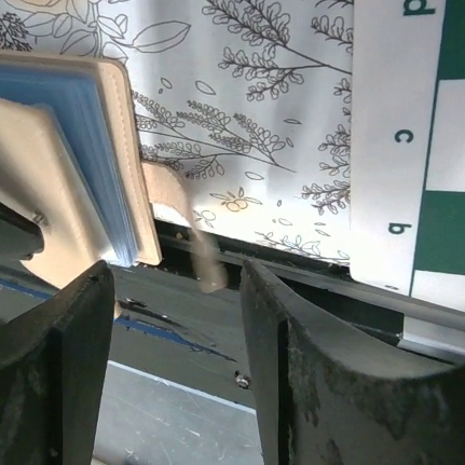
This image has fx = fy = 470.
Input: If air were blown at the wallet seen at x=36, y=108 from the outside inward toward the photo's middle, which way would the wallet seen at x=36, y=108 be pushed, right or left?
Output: right
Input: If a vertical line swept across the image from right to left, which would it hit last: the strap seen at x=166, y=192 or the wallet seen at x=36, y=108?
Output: the wallet
